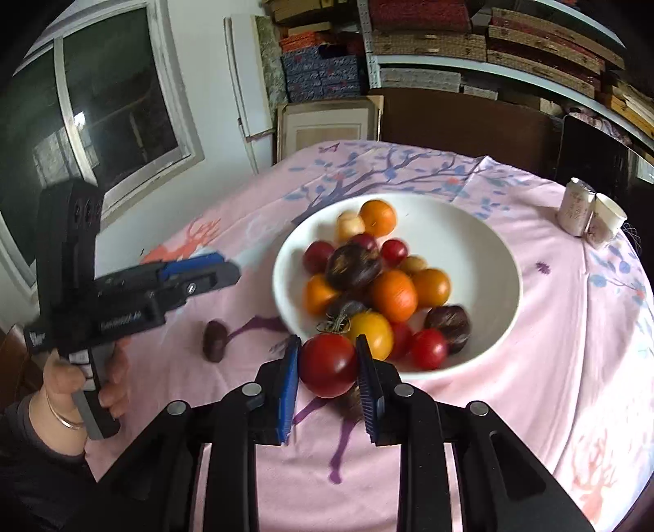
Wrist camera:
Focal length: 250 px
Compute the depth of point (306, 336) in camera coordinates. (in centimetres) Use a full sentence.
Answer: Looking through the camera, point (306, 336) is about 19.7 centimeters away.
distance from camera to point (224, 307) in centimetres? Use a full sentence.
Answer: From the look of it, point (224, 307) is 27.3 centimeters from the camera.
Given 82 centimeters, is point (350, 101) nearer the camera than that?
Answer: no
Work out how far point (224, 307) is from point (350, 101). (in centimetres) Use a full sentence.
Answer: The distance of point (224, 307) from point (350, 101) is about 124.4 centimeters.
What is the depth value of point (339, 347) in centimetres? Use a full sentence.
Answer: The range from the camera to point (339, 347) is 11.2 centimeters.
Could you check if point (391, 232) is closer to the camera than 42 centimeters?
Answer: yes
depth from camera for point (229, 244)
(in centimetres) Use a full sentence.
Answer: The camera is separated from point (229, 244) by 35.4 centimeters.
